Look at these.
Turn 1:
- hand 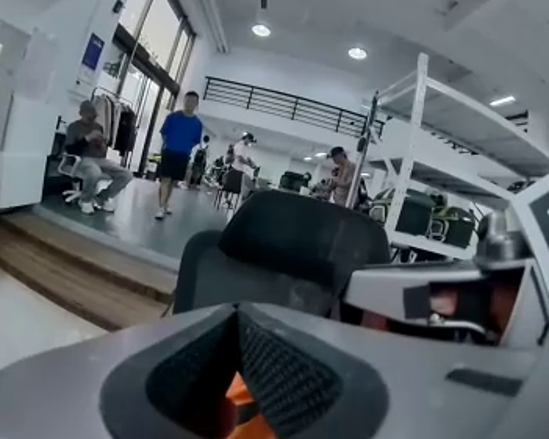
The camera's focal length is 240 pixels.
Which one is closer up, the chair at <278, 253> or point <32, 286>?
That's the chair at <278, 253>.
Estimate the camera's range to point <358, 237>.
Somewhere near 0.48 m.
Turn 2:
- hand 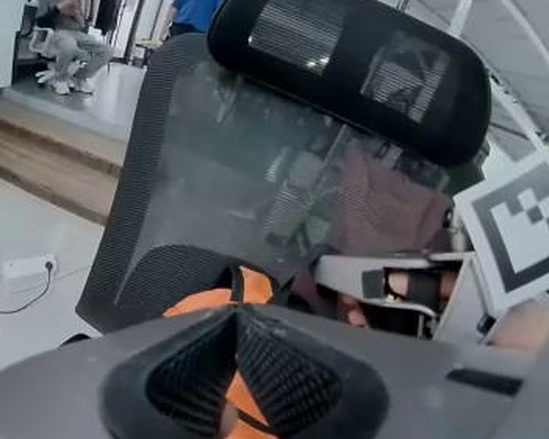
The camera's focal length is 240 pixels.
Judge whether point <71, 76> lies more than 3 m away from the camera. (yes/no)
No
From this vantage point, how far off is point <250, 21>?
I'd estimate 0.21 m.
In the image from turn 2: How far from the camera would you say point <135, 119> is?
Close to 0.26 m.
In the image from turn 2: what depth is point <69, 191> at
Maybe 0.98 m.
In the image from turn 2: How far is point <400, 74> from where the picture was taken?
0.24 m.
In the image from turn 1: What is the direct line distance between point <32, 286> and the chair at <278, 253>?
I get 1.76 m.
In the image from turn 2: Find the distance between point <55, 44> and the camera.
I'd say 1.09 m.
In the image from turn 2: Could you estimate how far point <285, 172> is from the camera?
Roughly 0.31 m from the viewpoint.
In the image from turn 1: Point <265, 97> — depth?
Approximately 5.88 m.
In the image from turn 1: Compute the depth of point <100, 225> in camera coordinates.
It's about 1.85 m away.
